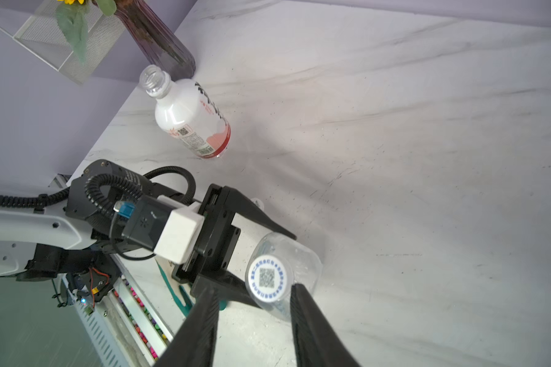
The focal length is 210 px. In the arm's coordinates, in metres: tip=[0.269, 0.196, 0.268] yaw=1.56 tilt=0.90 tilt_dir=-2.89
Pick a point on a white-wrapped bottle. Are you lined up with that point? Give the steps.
White-wrapped bottle: pixel (189, 117)
Where the gripper would land if lowered vertically: (279, 288)
Error right in the picture ≈ -0.106 m
Error up in the picture ≈ 0.171 m
Picture right, in the arm's axes = (cos(yaw), sin(yaw)) = (cos(1.56), sin(1.56)) = (0.011, 1.000)
Picture up, in the arm's axes = (-sin(yaw), cos(yaw)) = (-1.000, 0.011)
Move = error right × picture right + error up × picture up = -0.106 × (0.011, 1.000) + 0.171 × (-1.000, 0.011) = (-0.172, -0.104) m
New position = tip + move = (0.269, 0.196) + (-0.172, -0.104) = (0.097, 0.092) m
Distance to move = √((-0.172)² + (-0.104)²) = 0.201 m
Lined up (within 0.02 m)? 0.201 ≥ 0.02, so no
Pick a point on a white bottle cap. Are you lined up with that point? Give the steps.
White bottle cap: pixel (269, 284)
Where the gripper would land if lowered vertically: (279, 288)
Error right in the picture ≈ -0.007 m
Error up in the picture ≈ 0.002 m
Picture right, in the arm's axes = (cos(yaw), sin(yaw)) = (cos(1.56), sin(1.56)) = (0.011, 1.000)
Picture up, in the arm's axes = (-sin(yaw), cos(yaw)) = (-1.000, 0.011)
Move = error right × picture right + error up × picture up = -0.007 × (0.011, 1.000) + 0.002 × (-1.000, 0.011) = (-0.002, -0.007) m
New position = tip + move = (0.269, 0.196) + (-0.002, -0.007) = (0.267, 0.189) m
Distance to move = √((-0.002)² + (-0.007)²) = 0.007 m
Lined up (within 0.02 m)? 0.007 < 0.02, so yes
